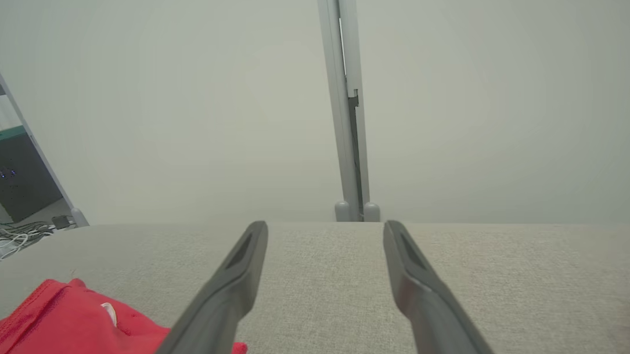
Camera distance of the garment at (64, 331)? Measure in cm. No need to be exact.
20 centimeters
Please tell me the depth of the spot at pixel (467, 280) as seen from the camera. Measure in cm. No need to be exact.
25 centimeters
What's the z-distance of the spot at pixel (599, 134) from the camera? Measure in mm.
504 millimeters
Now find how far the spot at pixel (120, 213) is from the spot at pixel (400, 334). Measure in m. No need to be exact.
1.06 meters
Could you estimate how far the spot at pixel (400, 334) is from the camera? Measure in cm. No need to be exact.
20 centimeters
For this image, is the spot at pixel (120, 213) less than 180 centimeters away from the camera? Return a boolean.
true
